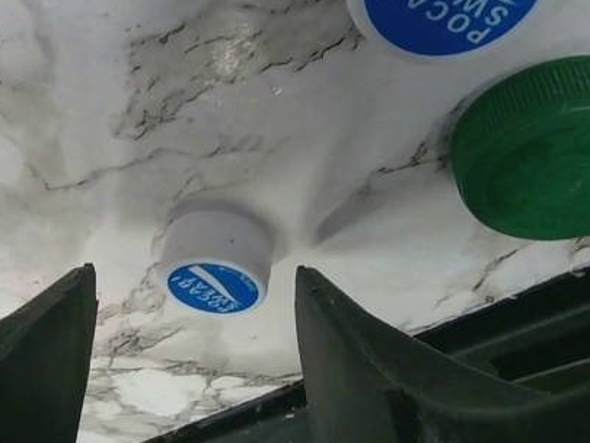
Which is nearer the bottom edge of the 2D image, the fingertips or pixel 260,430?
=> Pixel 260,430 is nearer the bottom of the 2D image than the fingertips.
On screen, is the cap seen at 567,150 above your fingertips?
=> Yes.
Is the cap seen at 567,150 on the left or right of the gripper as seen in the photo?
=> My answer: right.
